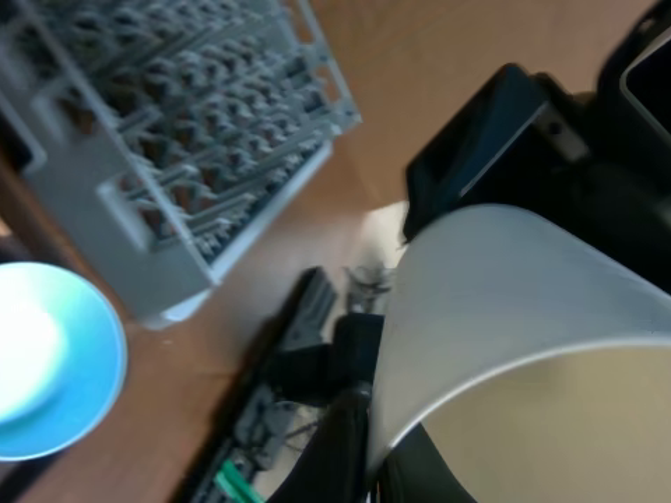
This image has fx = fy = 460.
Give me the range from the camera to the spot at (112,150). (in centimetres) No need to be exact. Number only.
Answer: 33
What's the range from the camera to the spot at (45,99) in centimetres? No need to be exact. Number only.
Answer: 32
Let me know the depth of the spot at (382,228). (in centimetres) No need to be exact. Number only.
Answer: 101
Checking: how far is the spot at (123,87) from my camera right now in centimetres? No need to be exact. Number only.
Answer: 46
